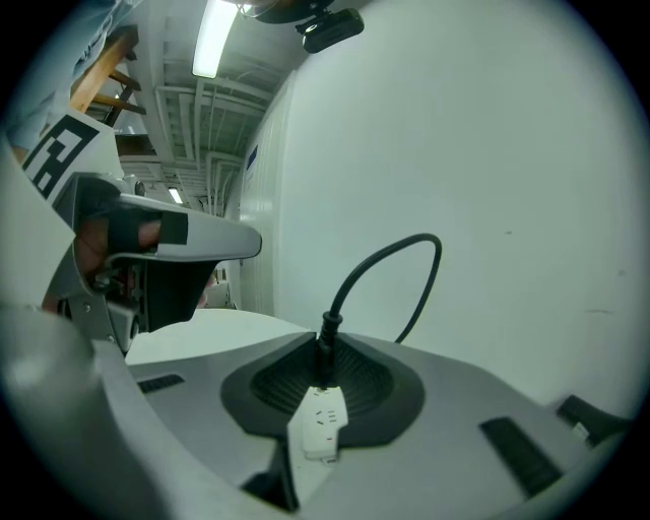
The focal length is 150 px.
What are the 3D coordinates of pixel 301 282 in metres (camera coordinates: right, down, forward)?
(-0.096, 0.094, 0.543)

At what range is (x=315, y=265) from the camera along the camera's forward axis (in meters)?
0.470

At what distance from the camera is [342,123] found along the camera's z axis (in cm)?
39.5

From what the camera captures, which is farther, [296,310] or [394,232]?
[296,310]

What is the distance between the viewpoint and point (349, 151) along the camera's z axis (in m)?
0.365

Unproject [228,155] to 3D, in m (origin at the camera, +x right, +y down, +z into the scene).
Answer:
(-1.384, -1.404, 1.678)

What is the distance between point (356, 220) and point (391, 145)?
0.586 feet

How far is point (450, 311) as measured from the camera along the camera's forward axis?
0.180 m

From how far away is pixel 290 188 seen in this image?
66.1cm

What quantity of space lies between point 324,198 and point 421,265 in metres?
0.339

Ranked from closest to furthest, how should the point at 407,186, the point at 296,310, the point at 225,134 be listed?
the point at 407,186 < the point at 296,310 < the point at 225,134

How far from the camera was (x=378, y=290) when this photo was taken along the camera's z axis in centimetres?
28.7

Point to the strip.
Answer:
(318,423)

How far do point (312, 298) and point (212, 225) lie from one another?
42.9 cm

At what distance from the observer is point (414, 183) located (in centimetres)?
22.7

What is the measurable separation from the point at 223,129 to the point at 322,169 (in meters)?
1.863

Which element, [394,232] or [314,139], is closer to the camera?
[394,232]

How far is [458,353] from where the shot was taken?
0.531ft
